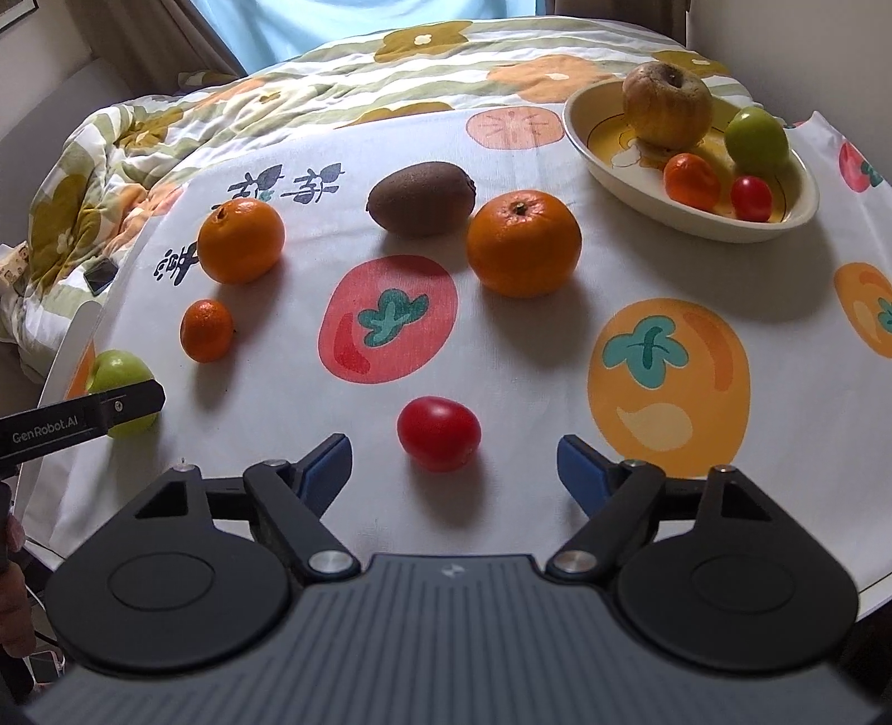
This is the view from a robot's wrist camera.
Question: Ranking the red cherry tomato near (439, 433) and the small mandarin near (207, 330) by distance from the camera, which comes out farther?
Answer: the small mandarin

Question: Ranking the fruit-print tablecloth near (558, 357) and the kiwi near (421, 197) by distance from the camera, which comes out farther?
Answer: the kiwi

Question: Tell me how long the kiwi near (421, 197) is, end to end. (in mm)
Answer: about 67 mm

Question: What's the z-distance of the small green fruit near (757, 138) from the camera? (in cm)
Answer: about 21.4 cm

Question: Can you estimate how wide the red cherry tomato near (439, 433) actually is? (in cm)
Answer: about 3.5 cm

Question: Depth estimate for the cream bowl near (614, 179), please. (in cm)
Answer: about 21.3 cm

